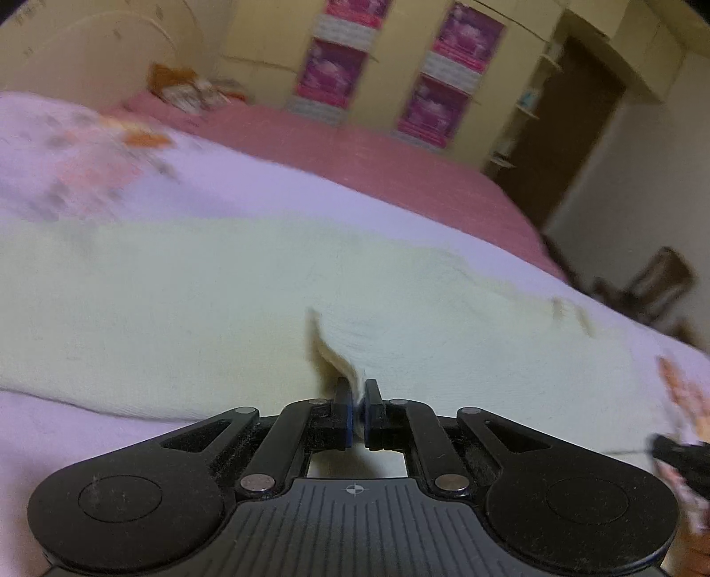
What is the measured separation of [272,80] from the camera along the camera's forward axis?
1.698m

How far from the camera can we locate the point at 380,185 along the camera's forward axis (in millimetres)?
1025

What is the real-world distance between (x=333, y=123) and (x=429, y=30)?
0.900m

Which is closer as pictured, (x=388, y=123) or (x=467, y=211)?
(x=467, y=211)

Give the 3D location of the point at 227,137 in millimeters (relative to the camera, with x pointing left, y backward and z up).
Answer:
(459, -1040, 637)

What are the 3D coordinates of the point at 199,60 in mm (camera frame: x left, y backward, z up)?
(828, -1277, 1355)

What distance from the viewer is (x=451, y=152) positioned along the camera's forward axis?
208.6 centimetres

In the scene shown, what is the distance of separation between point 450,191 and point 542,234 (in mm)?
2308

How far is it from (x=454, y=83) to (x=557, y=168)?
4.716ft

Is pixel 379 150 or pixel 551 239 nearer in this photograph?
pixel 379 150

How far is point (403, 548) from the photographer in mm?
48

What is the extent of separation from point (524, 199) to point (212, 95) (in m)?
2.702

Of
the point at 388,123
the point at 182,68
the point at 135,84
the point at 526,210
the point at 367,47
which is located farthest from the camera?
the point at 526,210

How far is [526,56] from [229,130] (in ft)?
6.375

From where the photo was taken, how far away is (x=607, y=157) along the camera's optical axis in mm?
2195

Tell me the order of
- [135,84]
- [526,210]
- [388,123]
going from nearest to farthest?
[135,84] → [388,123] → [526,210]

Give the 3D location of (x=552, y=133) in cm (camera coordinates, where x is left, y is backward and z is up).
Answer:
(-171.7, -224.4, 155.6)

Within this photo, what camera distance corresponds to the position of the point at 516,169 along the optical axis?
251.4 centimetres

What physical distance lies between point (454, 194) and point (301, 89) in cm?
127.8

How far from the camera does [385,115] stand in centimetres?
190.8

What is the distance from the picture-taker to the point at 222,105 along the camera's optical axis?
1287mm

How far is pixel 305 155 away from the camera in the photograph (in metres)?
1.123

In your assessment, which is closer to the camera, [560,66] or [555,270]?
[555,270]
